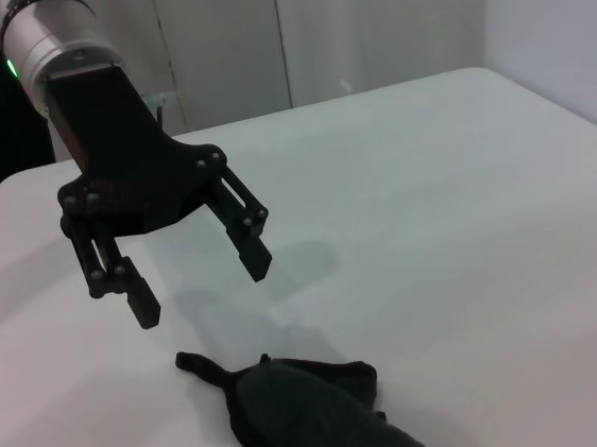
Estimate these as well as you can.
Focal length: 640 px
### Camera distance of point (360, 56) (millimeters)?
1500 mm.

### Which is closer: point (305, 400), point (286, 258)?
Point (305, 400).

### Which one's further back, point (358, 385) or point (433, 11)?
Point (433, 11).

### Give the depth of point (6, 406) relative to the camera. In millimeters, please.
419 mm.

### In three-dimensional space, how far apart are point (358, 385) and point (360, 56) (millimeters)?
1232 mm.

### Depth estimate for point (138, 10), please. In millimeters, please.
1853 mm.

